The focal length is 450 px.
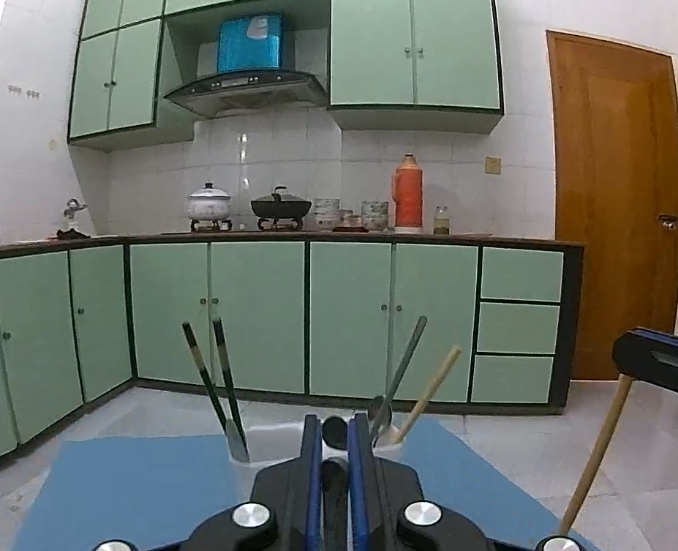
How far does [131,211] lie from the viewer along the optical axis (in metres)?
2.64

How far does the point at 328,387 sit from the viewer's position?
1.99 m

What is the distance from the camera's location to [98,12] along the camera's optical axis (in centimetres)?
208.3

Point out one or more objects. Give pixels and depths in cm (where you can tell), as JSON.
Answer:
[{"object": "white utensil holder", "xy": [260, 450], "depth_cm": 34.0}, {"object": "blue mat", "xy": [113, 508], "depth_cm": 40.7}, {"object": "wooden utensil", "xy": [432, 389]}, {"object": "orange thermos", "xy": [408, 195], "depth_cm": 189.2}]

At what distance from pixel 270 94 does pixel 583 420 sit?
2189 millimetres

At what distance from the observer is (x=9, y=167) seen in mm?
1777

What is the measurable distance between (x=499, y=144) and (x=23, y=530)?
8.123 ft

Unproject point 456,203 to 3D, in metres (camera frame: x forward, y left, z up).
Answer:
(2.333, -0.629, 0.389)

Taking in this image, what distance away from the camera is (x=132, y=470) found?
493 mm

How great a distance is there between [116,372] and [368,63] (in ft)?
6.26

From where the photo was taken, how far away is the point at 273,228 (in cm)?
216.4

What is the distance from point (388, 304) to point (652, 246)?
1682mm

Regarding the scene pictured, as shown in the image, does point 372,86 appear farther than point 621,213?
No

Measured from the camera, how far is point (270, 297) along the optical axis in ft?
6.51

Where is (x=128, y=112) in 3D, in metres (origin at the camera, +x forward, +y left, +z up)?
(2.117, 1.122, 0.898)

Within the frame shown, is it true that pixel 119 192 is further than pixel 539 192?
Yes

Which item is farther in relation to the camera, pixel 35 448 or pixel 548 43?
pixel 548 43

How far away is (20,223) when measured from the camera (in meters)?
1.89
